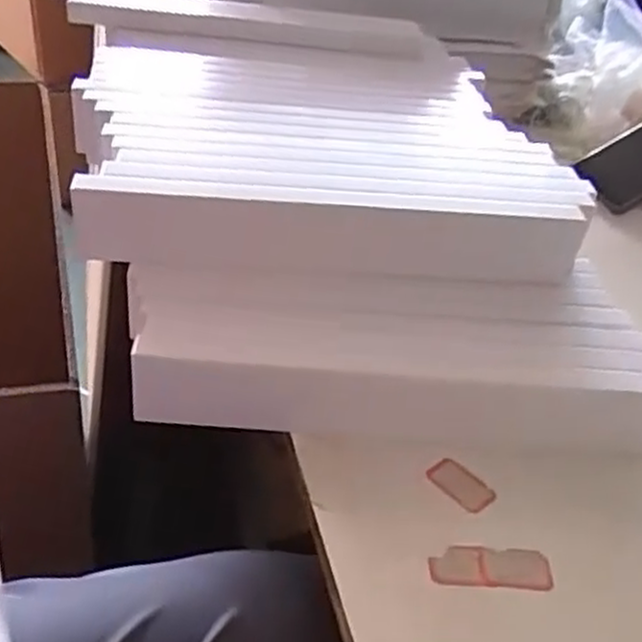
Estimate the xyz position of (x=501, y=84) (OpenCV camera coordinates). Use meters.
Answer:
(0.180, -0.236, 0.773)

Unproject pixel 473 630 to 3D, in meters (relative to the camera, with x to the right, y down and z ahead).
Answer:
(0.071, 0.145, 0.362)

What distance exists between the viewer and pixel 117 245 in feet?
1.545

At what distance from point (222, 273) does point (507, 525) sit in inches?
8.73

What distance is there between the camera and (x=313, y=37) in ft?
2.169

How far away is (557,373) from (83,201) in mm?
291

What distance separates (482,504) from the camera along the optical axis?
0.418m

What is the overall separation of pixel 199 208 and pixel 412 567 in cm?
23.7

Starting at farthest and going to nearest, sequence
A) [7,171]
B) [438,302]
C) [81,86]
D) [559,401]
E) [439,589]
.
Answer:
[7,171]
[81,86]
[438,302]
[559,401]
[439,589]

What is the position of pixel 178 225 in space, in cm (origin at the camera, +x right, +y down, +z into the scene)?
(-8.7, -5.8, 46.9)

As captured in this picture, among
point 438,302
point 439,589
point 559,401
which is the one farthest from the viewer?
point 438,302

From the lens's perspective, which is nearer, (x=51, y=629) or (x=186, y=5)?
(x=51, y=629)

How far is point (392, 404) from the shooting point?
43.3 centimetres

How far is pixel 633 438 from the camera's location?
45.0cm

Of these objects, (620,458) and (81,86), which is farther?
(81,86)

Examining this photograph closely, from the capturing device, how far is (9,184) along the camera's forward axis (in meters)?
1.066

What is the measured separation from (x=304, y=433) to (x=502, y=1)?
548mm

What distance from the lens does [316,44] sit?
66.9 cm

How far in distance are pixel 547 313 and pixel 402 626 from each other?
0.696ft

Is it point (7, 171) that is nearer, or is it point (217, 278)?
point (217, 278)

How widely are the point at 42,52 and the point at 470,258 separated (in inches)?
65.03

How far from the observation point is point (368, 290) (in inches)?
19.23

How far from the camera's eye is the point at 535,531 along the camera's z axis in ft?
1.329
